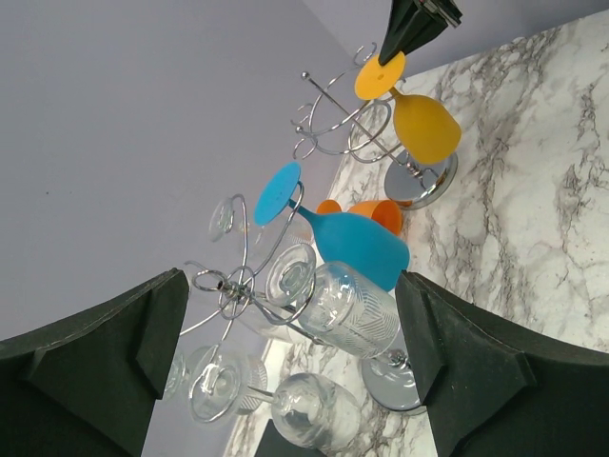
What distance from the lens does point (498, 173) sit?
0.60 m

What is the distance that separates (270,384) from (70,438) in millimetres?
726

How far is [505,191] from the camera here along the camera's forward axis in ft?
1.90

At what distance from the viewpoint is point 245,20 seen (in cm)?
76.2

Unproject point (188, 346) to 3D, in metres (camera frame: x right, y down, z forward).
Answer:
(-0.231, 0.219, 0.722)

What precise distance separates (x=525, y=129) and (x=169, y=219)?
0.63m

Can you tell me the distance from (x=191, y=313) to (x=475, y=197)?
55.7 cm

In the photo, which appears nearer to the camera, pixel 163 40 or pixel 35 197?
pixel 35 197

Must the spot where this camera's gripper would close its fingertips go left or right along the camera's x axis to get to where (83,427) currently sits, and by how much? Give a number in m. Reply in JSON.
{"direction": "left", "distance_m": 0.044}

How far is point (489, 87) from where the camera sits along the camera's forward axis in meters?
0.70

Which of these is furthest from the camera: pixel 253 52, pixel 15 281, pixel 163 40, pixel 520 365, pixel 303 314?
pixel 253 52

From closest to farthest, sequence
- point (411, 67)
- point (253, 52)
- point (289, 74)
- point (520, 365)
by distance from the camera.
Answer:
1. point (520, 365)
2. point (253, 52)
3. point (289, 74)
4. point (411, 67)

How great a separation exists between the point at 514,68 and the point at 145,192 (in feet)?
2.31

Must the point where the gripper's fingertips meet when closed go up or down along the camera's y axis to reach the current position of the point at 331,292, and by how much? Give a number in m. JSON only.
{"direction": "down", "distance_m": 0.030}

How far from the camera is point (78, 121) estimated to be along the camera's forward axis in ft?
1.92

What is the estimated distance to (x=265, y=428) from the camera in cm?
64.7

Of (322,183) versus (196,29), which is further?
(322,183)

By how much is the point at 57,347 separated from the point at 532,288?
1.778 feet

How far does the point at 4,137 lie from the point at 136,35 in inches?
10.50

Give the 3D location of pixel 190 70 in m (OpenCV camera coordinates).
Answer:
(-0.219, -0.304, 0.695)

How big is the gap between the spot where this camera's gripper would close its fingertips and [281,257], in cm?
17.5

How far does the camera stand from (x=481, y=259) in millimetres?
557

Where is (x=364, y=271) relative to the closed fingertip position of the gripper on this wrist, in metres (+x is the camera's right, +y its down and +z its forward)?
(0.069, 0.023, 0.255)

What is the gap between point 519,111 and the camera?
0.63 meters

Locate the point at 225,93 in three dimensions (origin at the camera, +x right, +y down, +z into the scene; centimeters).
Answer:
(-16.5, -27.8, 74.1)

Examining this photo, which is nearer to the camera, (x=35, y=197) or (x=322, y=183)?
(x=35, y=197)

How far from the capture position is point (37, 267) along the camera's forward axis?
56.3 centimetres
